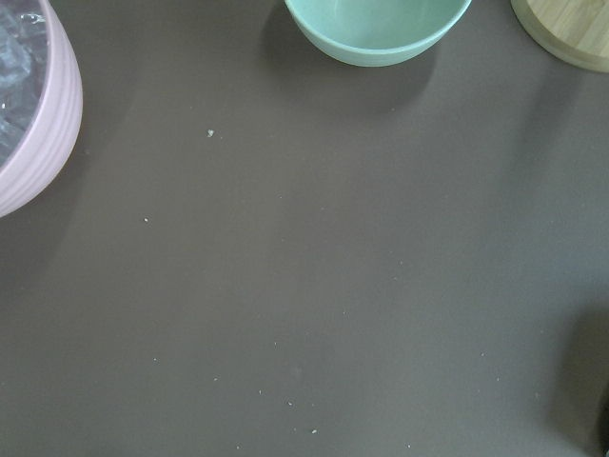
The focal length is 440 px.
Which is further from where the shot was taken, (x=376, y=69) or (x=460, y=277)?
(x=376, y=69)

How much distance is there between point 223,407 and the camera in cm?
30.8

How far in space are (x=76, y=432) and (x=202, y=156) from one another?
8.59 inches

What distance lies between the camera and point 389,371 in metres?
0.305

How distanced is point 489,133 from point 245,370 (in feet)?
0.814

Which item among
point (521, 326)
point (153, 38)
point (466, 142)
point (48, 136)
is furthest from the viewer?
point (153, 38)

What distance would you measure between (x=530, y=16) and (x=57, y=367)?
436 mm

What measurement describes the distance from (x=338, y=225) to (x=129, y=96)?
7.63 inches

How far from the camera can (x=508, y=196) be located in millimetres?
318

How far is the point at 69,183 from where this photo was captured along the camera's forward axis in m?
0.340

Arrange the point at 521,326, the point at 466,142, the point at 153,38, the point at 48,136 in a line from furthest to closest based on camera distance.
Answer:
the point at 153,38, the point at 466,142, the point at 521,326, the point at 48,136

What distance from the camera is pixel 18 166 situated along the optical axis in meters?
0.250

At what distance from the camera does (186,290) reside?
1.056ft

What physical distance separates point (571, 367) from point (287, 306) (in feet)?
0.651

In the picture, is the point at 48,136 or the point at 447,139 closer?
the point at 48,136

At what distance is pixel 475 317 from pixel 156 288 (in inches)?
9.03

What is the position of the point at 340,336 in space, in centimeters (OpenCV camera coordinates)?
(2.4, 7.7, 31.1)

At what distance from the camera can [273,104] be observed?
13.39 inches

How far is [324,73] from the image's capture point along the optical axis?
341mm

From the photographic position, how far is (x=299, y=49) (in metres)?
0.346

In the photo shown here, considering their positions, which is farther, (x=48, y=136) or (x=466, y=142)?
(x=466, y=142)

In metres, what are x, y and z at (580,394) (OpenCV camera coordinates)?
(0.186, 0.113, 0.296)

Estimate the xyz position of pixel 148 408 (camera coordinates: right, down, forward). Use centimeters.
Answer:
(-11.1, 12.9, 31.1)
